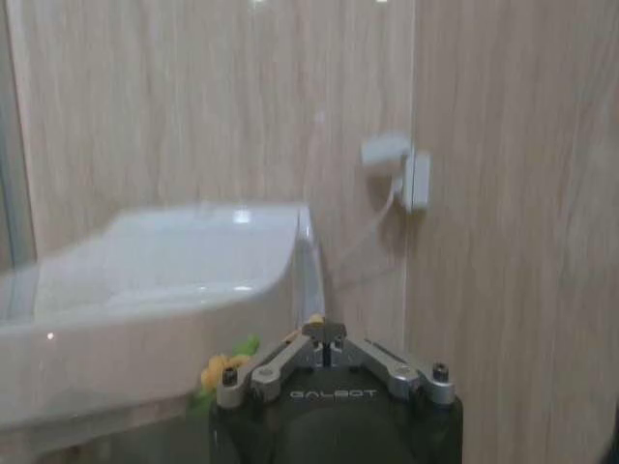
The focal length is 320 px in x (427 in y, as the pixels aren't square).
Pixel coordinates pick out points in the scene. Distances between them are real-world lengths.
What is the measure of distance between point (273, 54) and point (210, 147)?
0.741 ft

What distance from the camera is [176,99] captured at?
0.757m

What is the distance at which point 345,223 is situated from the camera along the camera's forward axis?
78.9 centimetres

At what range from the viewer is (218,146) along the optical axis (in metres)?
0.767

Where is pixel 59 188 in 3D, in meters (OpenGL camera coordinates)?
(-0.618, 0.087, -0.771)

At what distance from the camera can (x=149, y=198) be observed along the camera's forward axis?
0.790 metres

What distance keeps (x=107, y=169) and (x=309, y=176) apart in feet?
1.624

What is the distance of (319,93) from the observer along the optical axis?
754 millimetres

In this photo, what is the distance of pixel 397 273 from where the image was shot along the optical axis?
2.640 ft

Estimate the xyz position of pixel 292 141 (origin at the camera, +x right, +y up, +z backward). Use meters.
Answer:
(-0.041, 0.173, -0.765)

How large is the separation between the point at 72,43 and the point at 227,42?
0.366 m

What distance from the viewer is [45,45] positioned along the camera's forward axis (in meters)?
0.741

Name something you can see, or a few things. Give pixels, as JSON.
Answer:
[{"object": "toilet lid", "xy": [164, 259]}]

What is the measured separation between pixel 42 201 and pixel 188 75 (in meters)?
0.436

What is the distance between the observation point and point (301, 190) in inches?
30.71
